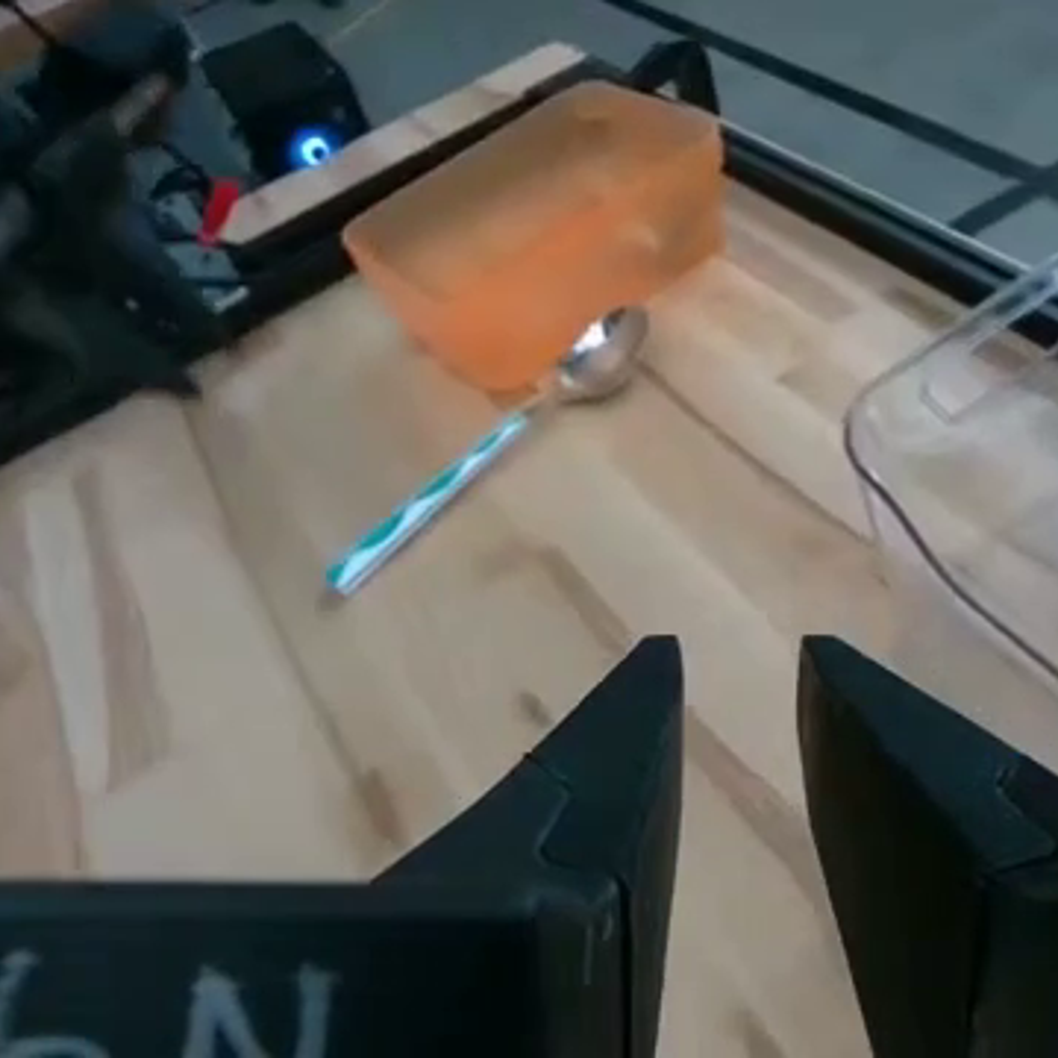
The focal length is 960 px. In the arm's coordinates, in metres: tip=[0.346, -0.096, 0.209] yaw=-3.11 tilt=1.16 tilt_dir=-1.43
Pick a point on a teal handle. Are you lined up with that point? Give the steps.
Teal handle: pixel (468, 468)
Spot straight below the gripper: below the image
Error right in the image ≈ -0.158 m
Error up in the image ≈ 0.281 m
Image right, in the arm's axes = (cos(yaw), sin(yaw)) = (cos(-3.11), sin(-3.11)) = (-1.000, -0.032)
Image up, in the arm's axes = (-sin(yaw), cos(yaw)) = (0.032, -1.000)
Move = error right × image right + error up × image up = -0.158 × (-1.000, -0.032) + 0.281 × (0.032, -1.000) = (0.167, -0.276) m
Target = tip + move = (0.346, -0.096) + (0.167, -0.276) = (0.513, -0.372) m
Length of the move = √(0.167² + (-0.276)²) = 0.323 m
Lined up (within 0.02 m)? 0.323 ≥ 0.02, so no
